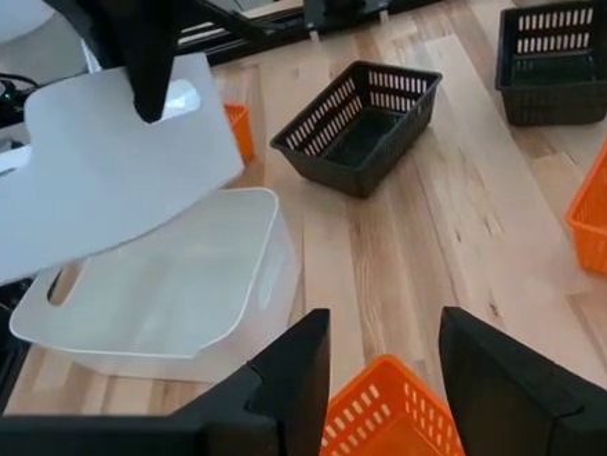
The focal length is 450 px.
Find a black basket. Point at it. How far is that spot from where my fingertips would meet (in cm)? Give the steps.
Where the fingertips would meet: pixel (388, 328), depth: about 10.9 cm
Black basket: pixel (344, 143), depth: about 50.9 cm
Forward = object depth - fingertip depth = 50.9 - 10.9 = 40.0 cm
Right of the fingertips: about -1.2 cm
Down from the fingertips: about -14.3 cm
Straight-line distance = sqrt(forward^2 + right^2 + down^2) = sqrt(40.0^2 + (-1.2)^2 + (-14.3)^2) = 42.5 cm
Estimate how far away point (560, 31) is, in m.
0.505
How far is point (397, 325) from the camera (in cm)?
34.5
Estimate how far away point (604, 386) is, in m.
0.282
